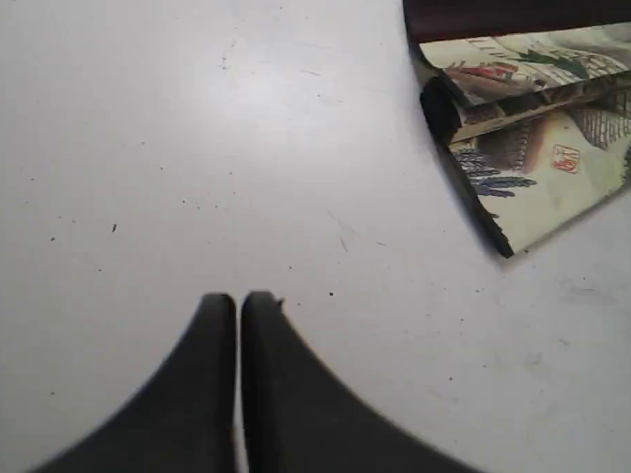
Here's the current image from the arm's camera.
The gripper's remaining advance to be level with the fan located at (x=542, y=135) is 19.4 centimeters.
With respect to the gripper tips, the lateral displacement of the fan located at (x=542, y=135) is 14.2 centimeters to the right.
